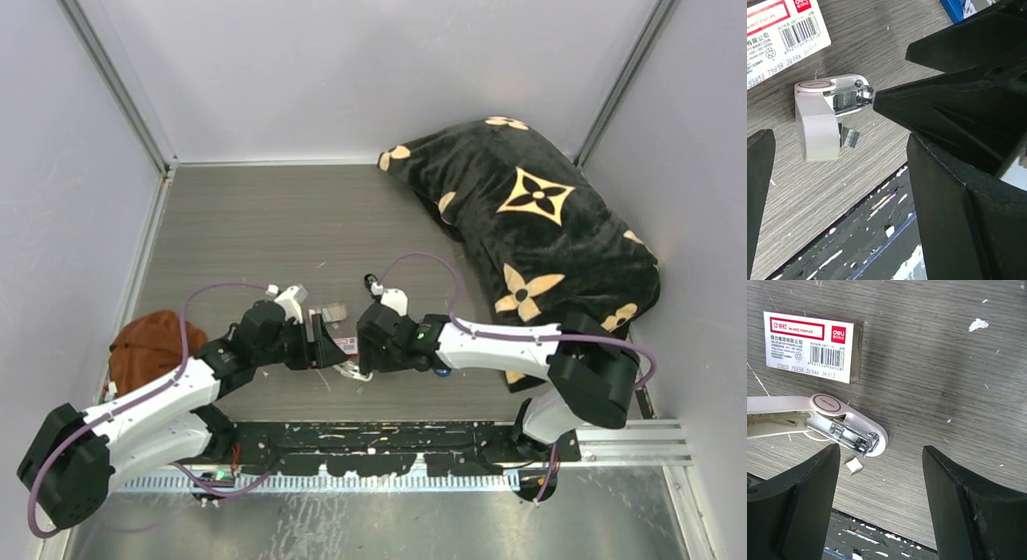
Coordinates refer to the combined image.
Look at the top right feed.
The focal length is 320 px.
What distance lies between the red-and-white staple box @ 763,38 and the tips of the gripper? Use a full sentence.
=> From the end effector fingertips to the red-and-white staple box @ 763,38 it is 66mm.
